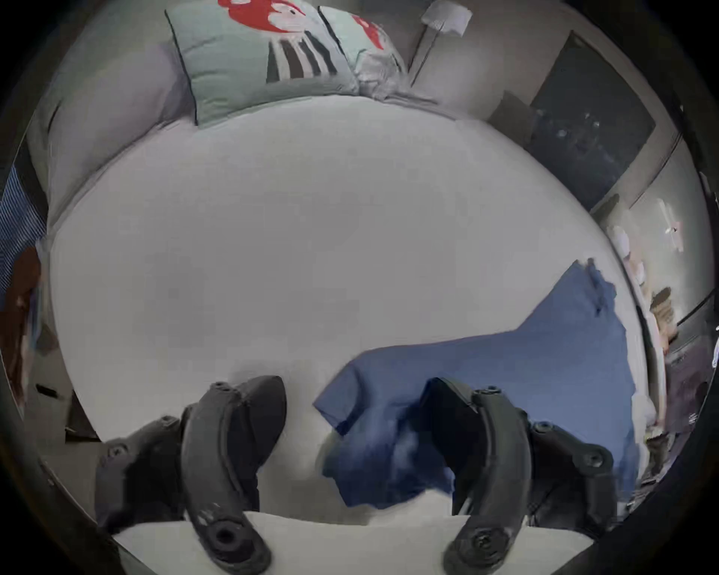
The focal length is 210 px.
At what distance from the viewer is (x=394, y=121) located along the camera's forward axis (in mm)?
322

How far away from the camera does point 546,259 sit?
0.22 metres

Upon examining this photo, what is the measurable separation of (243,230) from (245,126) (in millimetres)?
216

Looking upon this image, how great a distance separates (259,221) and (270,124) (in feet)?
0.67

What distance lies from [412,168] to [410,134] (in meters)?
0.14

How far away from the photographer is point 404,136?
0.28 meters

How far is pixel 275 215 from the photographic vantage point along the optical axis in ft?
0.49

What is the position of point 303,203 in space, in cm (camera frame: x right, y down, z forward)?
(-4.5, -6.7, 16.0)

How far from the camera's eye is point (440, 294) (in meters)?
0.15

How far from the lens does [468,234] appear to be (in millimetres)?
191

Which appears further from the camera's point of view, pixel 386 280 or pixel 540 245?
pixel 540 245

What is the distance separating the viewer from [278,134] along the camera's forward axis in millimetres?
213

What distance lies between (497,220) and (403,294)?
191mm

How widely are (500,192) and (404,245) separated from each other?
0.844 ft

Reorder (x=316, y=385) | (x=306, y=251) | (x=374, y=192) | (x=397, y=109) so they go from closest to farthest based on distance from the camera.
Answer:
1. (x=316, y=385)
2. (x=306, y=251)
3. (x=374, y=192)
4. (x=397, y=109)

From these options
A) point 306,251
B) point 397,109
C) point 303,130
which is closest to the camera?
point 306,251

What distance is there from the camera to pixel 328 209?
0.533ft

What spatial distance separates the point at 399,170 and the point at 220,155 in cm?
20.7

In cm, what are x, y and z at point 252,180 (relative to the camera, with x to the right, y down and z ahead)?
(-9.7, -9.6, 16.2)

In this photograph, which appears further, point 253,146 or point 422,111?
point 422,111

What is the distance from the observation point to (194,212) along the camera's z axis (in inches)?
5.27

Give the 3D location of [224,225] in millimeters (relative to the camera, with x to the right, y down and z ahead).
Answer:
(-101, -46, 134)

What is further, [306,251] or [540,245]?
[540,245]
